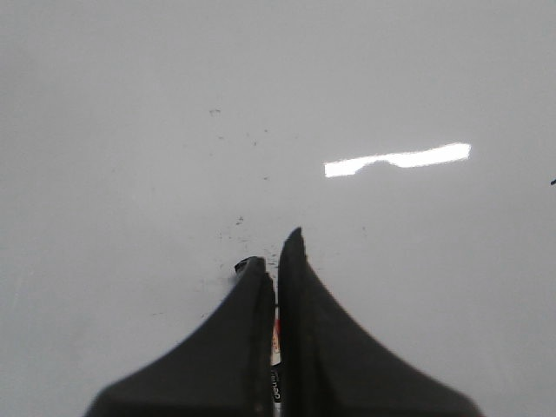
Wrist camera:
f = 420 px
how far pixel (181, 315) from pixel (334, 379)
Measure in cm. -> 31.6 cm or so.
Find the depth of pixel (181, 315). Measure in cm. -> 35.4 cm.
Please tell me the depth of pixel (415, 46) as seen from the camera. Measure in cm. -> Estimated at 35.3 cm.
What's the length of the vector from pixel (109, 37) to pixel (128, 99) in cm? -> Estimated: 5.7 cm.
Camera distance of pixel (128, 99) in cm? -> 36.2 cm, roughly.
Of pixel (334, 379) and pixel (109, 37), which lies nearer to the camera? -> That would be pixel (334, 379).
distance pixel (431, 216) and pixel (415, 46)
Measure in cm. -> I get 14.1 cm.
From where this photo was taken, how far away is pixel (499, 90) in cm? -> Roughly 34.8 cm.
